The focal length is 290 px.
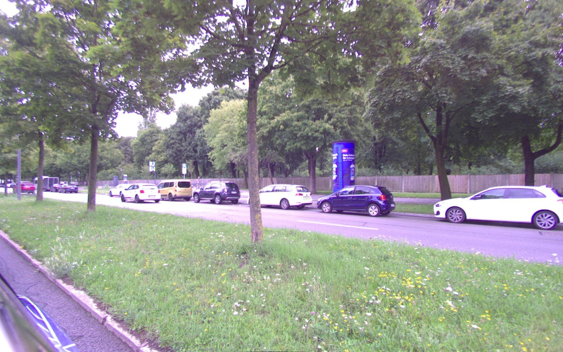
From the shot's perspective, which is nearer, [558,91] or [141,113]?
[141,113]

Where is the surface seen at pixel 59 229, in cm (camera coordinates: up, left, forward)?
(-136, 565, 759)

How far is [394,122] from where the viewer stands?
15083 mm

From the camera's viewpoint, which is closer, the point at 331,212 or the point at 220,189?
the point at 331,212

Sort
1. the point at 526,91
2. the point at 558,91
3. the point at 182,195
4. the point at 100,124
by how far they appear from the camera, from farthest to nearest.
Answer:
the point at 182,195 → the point at 558,91 → the point at 526,91 → the point at 100,124

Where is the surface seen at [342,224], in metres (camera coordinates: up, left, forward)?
(-1.74, -2.34, 10.52)

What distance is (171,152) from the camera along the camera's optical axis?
62.7 metres

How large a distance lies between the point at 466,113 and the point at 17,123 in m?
22.0

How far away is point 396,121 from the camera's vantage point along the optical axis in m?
15.1

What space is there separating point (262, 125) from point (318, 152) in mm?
5856

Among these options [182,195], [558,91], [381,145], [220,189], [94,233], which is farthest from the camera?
[381,145]

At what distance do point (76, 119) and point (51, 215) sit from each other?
151 inches

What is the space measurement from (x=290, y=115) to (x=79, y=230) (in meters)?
16.5

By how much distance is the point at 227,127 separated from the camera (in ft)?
143

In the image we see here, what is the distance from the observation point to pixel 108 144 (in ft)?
33.7

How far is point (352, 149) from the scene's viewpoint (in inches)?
715

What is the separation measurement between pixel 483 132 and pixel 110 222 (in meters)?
19.4

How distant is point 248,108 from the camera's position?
5.10m

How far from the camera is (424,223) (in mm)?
10866

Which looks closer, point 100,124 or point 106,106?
point 100,124

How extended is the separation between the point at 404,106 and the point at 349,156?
571 cm

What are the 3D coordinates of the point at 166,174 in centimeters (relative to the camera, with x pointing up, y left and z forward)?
(9, 2245, 5926)

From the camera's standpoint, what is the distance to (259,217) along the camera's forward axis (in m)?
12.8
